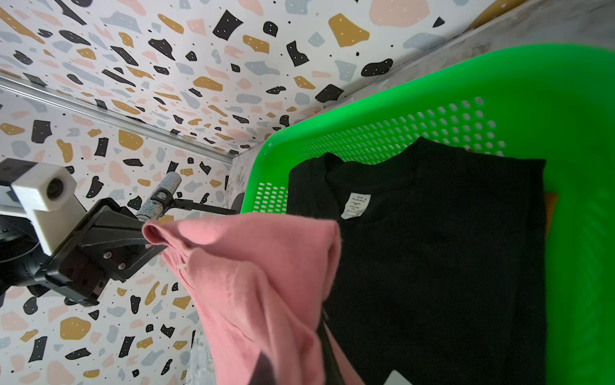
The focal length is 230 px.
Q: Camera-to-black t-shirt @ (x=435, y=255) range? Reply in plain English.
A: The camera is 17.7 cm from the black t-shirt @ (x=435, y=255).
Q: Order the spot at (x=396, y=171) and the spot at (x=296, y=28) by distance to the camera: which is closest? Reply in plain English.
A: The spot at (x=396, y=171), by the look of it.
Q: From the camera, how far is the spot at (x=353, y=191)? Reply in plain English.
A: The camera is 24.9 cm from the spot at (x=353, y=191).
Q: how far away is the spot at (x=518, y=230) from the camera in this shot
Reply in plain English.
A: Estimated at 14.3 cm.
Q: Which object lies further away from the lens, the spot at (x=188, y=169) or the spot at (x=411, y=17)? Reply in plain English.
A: It would be the spot at (x=188, y=169).
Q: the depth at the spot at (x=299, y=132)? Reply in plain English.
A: Its depth is about 28.2 cm.
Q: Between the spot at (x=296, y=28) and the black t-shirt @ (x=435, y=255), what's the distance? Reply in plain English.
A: About 29.5 cm apart.
